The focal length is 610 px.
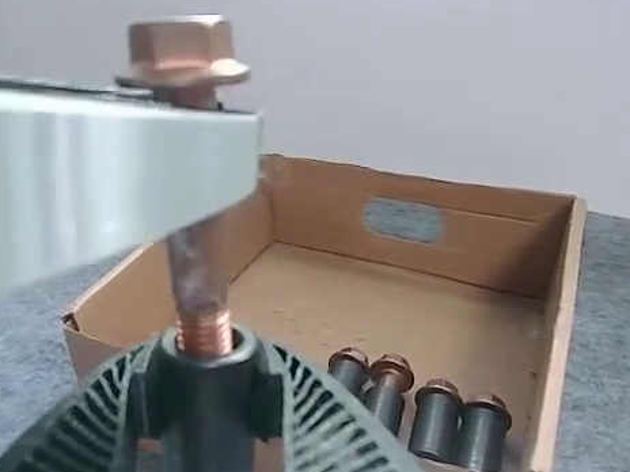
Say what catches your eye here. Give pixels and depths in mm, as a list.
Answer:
- dark sleeve (207,440): 110 mm

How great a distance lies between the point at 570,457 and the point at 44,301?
28.5 centimetres

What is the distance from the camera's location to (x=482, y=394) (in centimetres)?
26.3

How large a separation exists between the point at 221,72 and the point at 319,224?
297 millimetres

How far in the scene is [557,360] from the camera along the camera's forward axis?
0.218 metres

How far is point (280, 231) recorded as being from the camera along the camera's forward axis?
39.5 centimetres

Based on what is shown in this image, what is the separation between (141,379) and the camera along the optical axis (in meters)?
0.108

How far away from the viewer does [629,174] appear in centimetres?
42.1

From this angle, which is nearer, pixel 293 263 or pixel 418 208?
pixel 293 263

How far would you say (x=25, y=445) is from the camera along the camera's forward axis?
87mm

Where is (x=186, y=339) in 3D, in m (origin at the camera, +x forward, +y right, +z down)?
(0.108, -0.023, 0.018)

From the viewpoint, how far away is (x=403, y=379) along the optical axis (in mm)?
273

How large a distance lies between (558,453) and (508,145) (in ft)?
0.779

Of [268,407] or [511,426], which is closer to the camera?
[268,407]

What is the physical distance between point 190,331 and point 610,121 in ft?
1.245

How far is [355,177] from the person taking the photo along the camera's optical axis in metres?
0.359

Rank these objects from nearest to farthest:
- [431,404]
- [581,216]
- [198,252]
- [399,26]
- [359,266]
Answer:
1. [198,252]
2. [431,404]
3. [581,216]
4. [359,266]
5. [399,26]

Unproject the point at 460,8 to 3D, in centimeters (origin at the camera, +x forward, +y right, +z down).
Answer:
(41.7, 9.5, -14.9)
